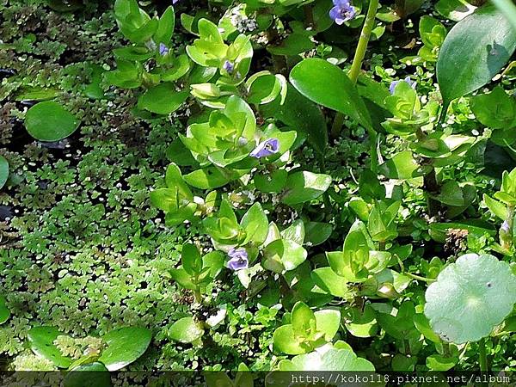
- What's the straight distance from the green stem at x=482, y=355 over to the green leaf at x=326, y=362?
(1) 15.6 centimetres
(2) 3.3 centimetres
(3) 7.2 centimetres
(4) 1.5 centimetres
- (3) 7.2 centimetres
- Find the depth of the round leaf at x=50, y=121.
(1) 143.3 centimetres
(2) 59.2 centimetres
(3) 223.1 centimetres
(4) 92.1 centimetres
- (2) 59.2 centimetres
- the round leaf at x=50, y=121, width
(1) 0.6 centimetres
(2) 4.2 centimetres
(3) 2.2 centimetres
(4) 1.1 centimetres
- (3) 2.2 centimetres
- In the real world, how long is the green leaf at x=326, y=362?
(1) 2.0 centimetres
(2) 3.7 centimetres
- (2) 3.7 centimetres
